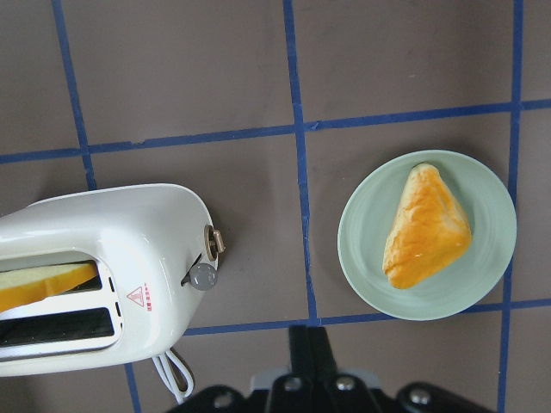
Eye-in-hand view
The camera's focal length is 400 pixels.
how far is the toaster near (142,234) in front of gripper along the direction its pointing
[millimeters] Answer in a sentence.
In the gripper's forward direction, the gap from the tips to the toaster near (142,234) measures 160 mm.

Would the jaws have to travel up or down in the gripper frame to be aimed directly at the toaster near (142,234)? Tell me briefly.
Move the gripper up.

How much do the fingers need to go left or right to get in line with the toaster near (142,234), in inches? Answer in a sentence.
Laterally, the toaster near (142,234) lies away from the gripper tips by 4.7 in left.

